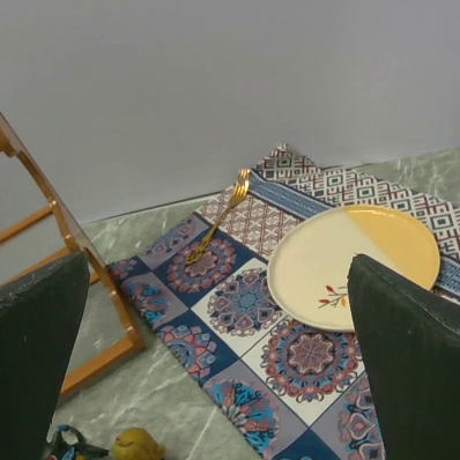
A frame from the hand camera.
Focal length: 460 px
Distance from the claw tips to the brown-haired doll located at [135, 447] is estimated at 352mm.
